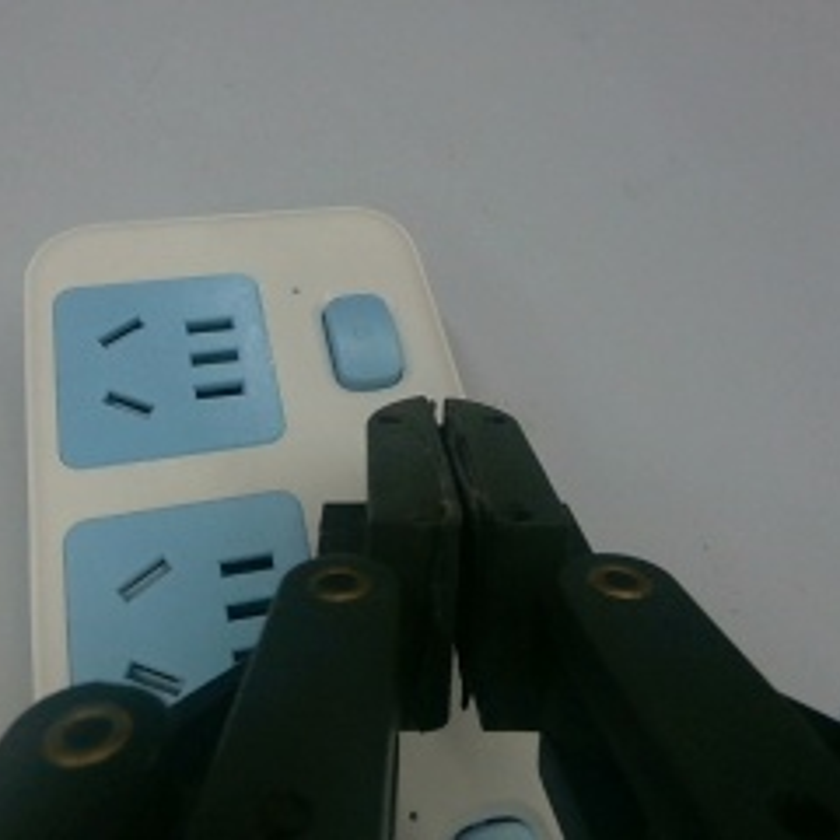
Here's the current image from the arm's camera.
Would it be wrong to say the power strip is in the left half of the picture? no
Suppose the right side of the image were blacked out. Would the power strip be hidden? no
